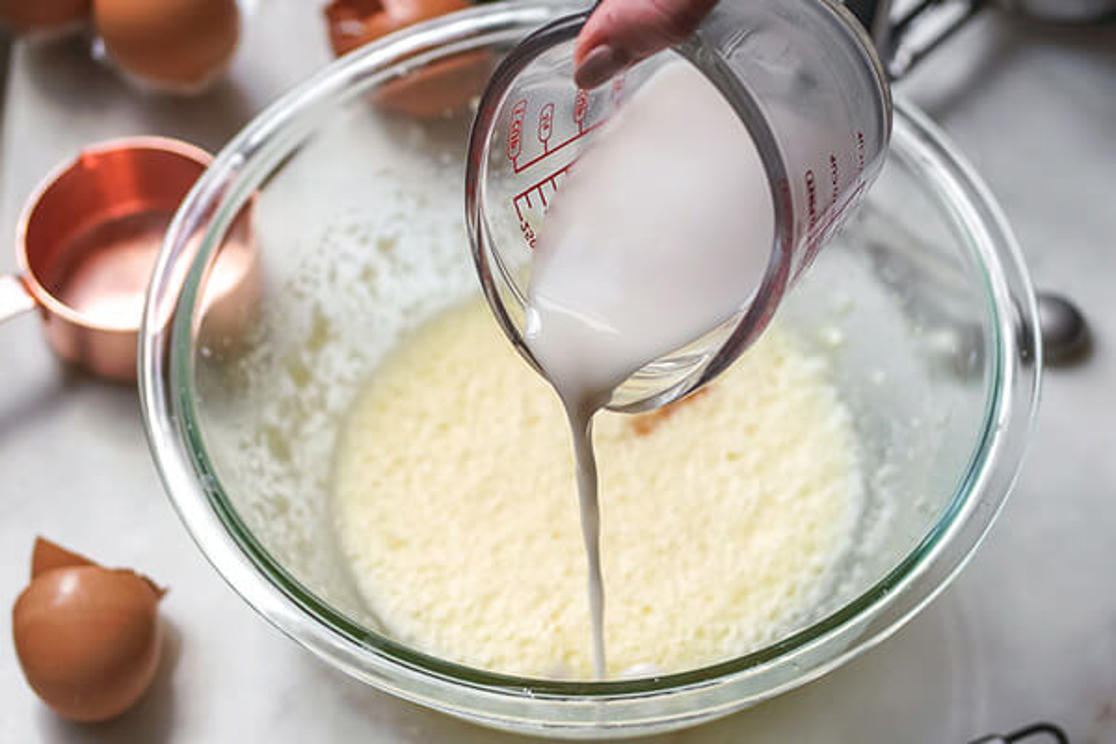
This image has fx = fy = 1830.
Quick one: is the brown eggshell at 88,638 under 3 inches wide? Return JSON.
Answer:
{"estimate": true}
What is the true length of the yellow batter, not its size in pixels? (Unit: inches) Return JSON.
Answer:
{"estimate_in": 6.4}
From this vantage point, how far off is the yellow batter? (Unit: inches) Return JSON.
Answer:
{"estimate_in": 22.2}
